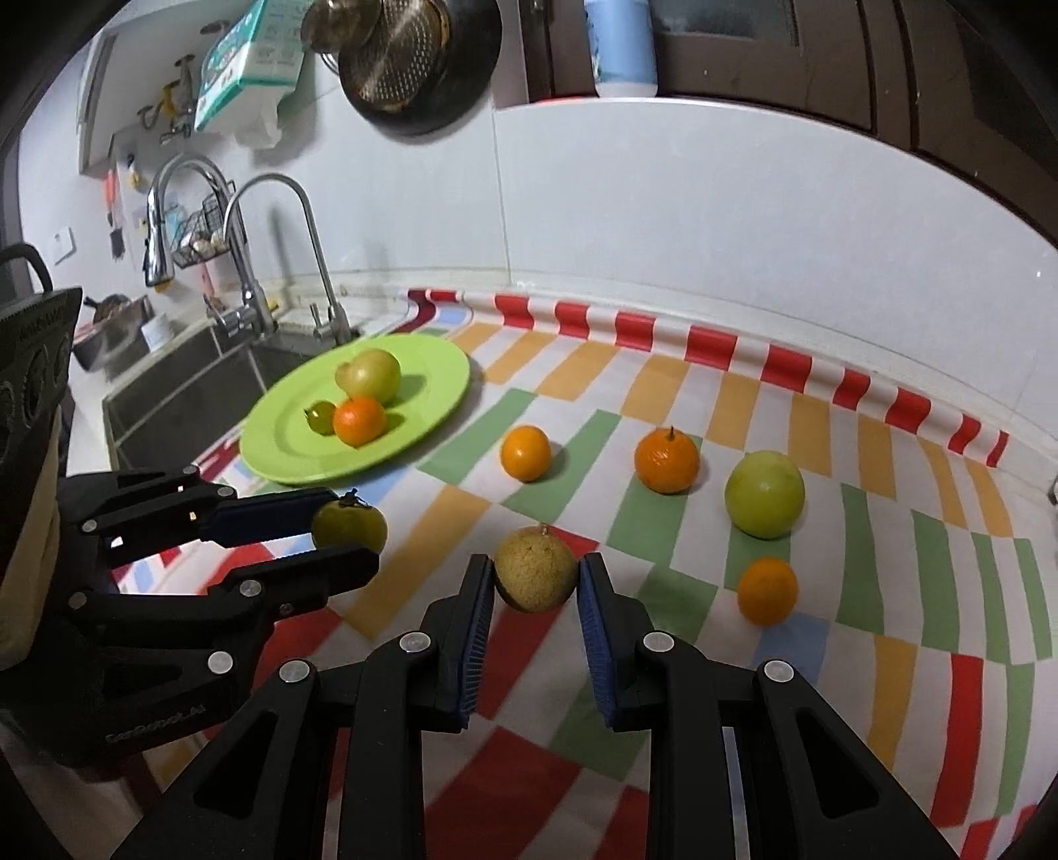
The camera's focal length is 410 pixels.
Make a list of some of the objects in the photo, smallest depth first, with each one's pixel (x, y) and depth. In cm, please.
1. orange fruit: [768, 591], 16.0 cm
2. green apple: [765, 492], 19.3 cm
3. orange fruit: [667, 461], 22.6 cm
4. orange fruit: [525, 452], 24.5 cm
5. orange fruit: [358, 421], 27.4 cm
6. small green fruit: [319, 416], 29.7 cm
7. green plate: [277, 442], 29.9 cm
8. green apple: [375, 374], 30.5 cm
9. chrome faucet: [337, 328], 47.4 cm

